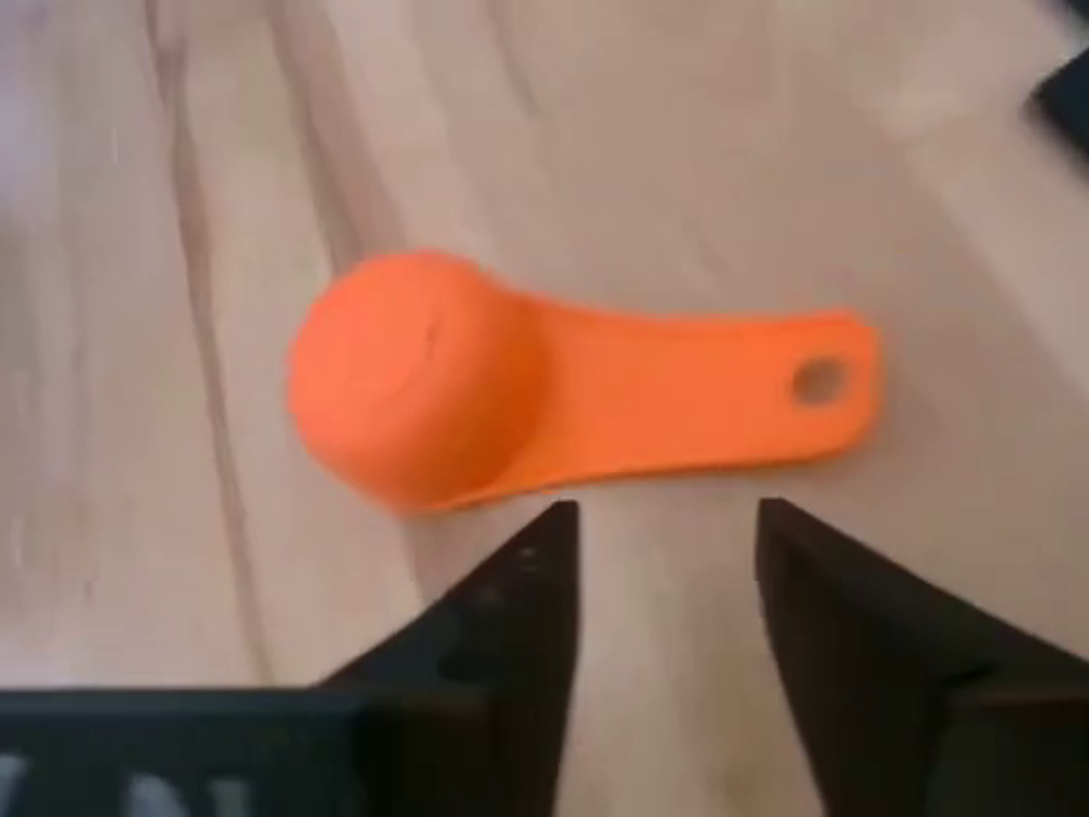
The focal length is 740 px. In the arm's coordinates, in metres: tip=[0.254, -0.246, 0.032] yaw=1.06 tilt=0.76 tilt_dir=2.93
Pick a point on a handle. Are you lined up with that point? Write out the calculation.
Handle: at (711, 396)
Spot straight below the gripper: (714, 588)
Offset right in the image ≈ 0.003 m
Offset up in the image ≈ 0.040 m
Image right, in the arm's axes = (cos(yaw), sin(yaw)) = (cos(1.06), sin(1.06)) = (0.489, 0.872)
Image up, in the arm's axes = (-sin(yaw), cos(yaw)) = (-0.872, 0.489)
Move = offset right · image right + offset up · image up = 0.003 · (0.489, 0.872) + 0.040 · (-0.872, 0.489) = (-0.033, 0.022) m
New position = tip + move = (0.254, -0.246) + (-0.033, 0.022) = (0.221, -0.224) m
Length of the move = √((-0.033)² + 0.022²) = 0.040 m
Lined up (within 0.02 m)? 0.040 ≥ 0.02, so no
